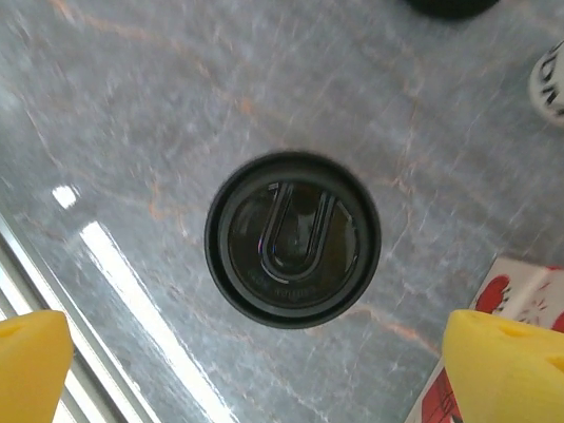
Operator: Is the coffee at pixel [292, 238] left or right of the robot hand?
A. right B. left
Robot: A.
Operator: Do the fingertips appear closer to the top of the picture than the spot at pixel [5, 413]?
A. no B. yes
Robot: B.
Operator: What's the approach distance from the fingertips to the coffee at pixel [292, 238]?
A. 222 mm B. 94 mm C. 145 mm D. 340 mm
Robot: B.
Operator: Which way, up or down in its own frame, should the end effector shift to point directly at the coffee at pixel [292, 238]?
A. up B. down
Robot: B.
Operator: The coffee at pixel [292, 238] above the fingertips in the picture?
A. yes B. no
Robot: A.
